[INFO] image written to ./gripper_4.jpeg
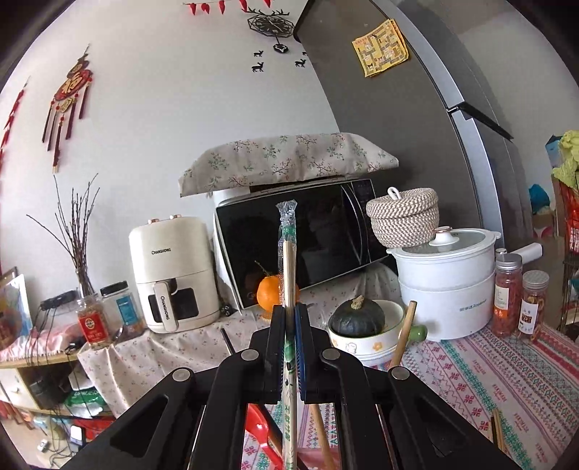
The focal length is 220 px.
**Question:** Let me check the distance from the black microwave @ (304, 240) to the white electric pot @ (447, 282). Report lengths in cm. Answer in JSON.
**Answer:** {"answer_cm": 34.2}

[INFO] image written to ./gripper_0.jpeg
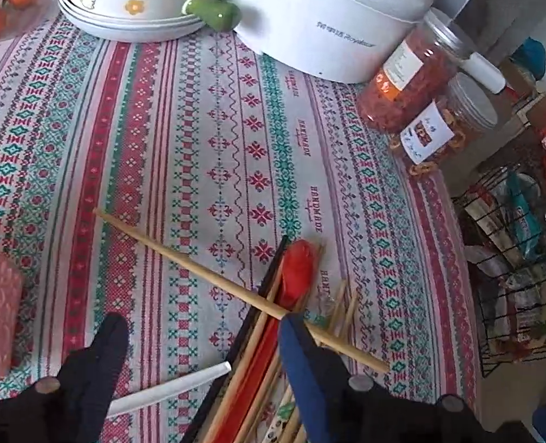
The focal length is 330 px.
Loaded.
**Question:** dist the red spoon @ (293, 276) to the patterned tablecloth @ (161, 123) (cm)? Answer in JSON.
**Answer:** {"answer_cm": 15.5}

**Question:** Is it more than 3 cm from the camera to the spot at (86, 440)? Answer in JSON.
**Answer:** {"answer": true}

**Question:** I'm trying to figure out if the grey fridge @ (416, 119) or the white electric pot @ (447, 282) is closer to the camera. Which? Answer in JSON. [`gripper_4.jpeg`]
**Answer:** {"answer": "white electric pot"}

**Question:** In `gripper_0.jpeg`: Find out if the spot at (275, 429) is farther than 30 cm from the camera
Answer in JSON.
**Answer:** {"answer": false}

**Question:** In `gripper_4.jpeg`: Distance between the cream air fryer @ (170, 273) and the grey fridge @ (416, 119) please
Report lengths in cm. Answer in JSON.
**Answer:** {"answer_cm": 83.5}

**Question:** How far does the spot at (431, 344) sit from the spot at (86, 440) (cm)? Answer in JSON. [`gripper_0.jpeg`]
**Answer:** {"answer_cm": 28.6}

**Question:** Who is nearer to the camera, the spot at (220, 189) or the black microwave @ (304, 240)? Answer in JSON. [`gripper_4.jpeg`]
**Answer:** {"answer": "spot at (220, 189)"}

